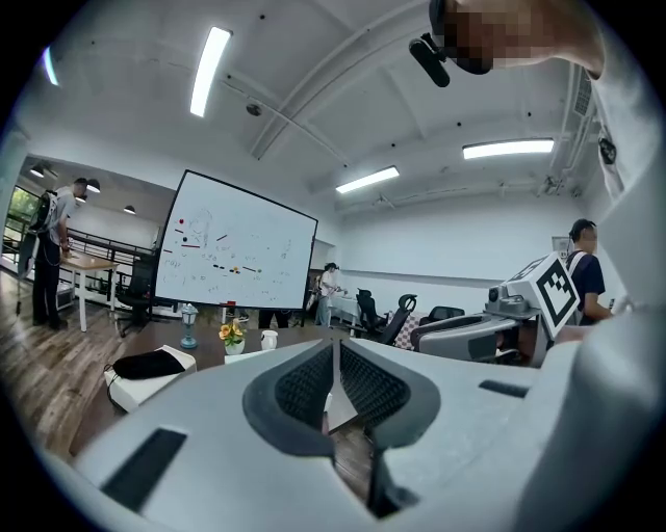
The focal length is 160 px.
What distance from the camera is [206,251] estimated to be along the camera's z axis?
90.4cm

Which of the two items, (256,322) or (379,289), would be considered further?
(379,289)

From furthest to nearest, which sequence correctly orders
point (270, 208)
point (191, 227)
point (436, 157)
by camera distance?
point (436, 157), point (270, 208), point (191, 227)

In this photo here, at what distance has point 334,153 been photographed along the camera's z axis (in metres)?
2.316

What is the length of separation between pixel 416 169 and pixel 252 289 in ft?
10.465

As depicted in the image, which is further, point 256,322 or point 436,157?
point 256,322

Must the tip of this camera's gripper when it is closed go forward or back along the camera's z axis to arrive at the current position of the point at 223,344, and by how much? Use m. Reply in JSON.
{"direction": "forward", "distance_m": 0.505}

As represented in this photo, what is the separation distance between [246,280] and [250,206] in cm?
57.3

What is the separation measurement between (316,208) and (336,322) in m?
2.998

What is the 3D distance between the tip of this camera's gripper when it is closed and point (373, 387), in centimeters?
4.6

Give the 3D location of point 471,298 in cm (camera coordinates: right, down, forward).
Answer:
(241.8, 64.1, 224.4)

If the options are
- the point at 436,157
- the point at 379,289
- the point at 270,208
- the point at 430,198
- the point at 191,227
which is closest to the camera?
the point at 191,227

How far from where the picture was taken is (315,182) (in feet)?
11.983

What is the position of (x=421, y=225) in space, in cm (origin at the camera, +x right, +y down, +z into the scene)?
(181.8, -78.3, 303.5)

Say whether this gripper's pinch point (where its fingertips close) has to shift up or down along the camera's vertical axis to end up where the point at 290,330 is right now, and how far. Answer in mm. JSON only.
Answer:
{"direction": "down", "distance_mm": 421}

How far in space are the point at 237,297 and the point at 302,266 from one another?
61.5cm

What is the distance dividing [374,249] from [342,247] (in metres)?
1.033

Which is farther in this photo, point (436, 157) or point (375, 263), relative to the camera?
point (375, 263)

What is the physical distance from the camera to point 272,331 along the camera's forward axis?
0.712 m

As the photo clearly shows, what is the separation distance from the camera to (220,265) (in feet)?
3.179

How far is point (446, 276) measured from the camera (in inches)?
101.72

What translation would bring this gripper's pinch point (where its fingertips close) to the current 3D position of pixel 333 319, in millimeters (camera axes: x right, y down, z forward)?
(-68, 1403, 3774)

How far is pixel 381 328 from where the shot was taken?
302.5cm

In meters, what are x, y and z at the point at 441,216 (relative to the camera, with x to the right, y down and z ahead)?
(2.134, -0.936, 2.754)

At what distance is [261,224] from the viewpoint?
3.826 ft

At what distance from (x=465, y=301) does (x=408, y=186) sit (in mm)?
2546

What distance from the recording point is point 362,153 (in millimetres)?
2521
